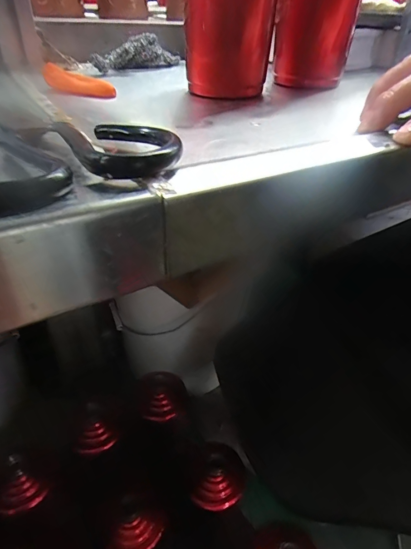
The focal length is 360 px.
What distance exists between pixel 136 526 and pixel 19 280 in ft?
1.300

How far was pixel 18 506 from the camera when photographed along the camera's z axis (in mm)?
427

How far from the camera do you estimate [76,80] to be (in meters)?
0.325

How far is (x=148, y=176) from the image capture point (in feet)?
0.499

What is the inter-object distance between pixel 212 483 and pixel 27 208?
1.416 ft

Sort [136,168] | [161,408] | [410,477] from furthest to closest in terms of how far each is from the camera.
[161,408] > [410,477] > [136,168]

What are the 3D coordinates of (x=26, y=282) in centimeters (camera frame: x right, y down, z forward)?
(-6.6, 0.3, 13.3)

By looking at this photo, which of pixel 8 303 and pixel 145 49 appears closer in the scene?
pixel 8 303

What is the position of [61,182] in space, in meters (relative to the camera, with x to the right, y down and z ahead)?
(-0.055, -0.035, 0.138)

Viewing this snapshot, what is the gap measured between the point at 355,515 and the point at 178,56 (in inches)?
24.98

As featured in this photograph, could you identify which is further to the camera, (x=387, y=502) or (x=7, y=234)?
(x=387, y=502)

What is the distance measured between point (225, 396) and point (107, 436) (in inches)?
12.27

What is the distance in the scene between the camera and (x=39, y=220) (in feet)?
0.416

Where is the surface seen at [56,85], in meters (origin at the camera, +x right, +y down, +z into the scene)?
(-0.136, -0.172, 0.330)

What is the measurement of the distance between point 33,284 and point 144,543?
0.401m

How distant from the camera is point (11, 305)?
13.5 cm

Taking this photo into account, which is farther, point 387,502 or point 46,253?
point 387,502

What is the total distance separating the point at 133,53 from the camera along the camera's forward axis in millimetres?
430

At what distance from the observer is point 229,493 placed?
445 mm

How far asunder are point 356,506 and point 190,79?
0.518 metres

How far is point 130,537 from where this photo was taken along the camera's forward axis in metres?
0.404

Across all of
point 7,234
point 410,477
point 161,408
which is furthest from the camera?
point 161,408

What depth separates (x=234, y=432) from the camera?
30.28 inches
